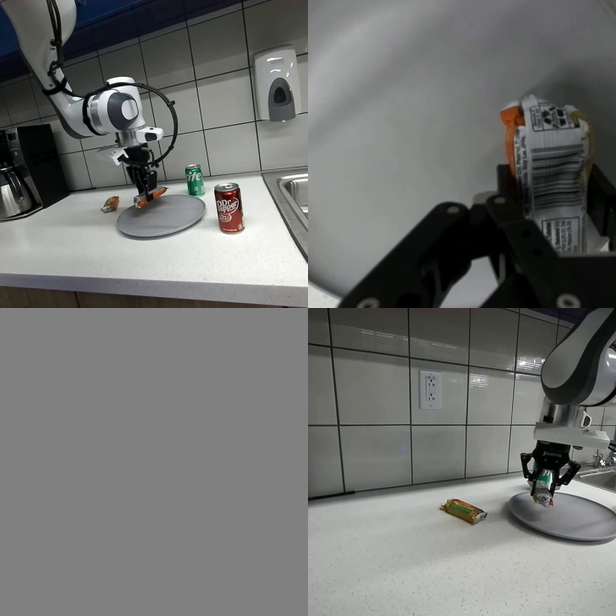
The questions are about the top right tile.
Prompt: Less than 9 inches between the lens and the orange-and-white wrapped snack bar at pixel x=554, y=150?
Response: yes

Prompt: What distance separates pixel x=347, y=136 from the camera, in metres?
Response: 0.206 metres

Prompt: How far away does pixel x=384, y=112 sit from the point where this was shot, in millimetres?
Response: 200 millimetres

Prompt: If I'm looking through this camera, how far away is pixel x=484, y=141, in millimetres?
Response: 210 millimetres

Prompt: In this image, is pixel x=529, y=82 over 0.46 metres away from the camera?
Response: no

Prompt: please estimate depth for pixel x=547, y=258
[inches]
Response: 3.3 inches

